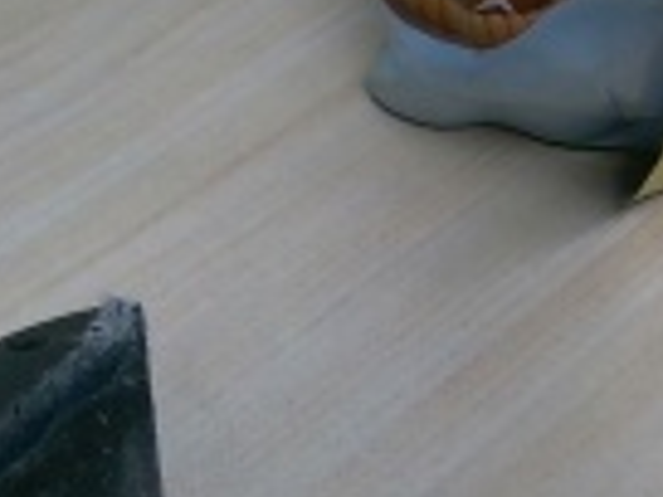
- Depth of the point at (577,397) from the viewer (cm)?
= 13
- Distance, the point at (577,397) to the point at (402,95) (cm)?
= 5
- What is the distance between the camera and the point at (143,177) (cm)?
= 16
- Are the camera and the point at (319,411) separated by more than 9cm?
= yes
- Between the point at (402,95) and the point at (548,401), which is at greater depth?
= point at (402,95)
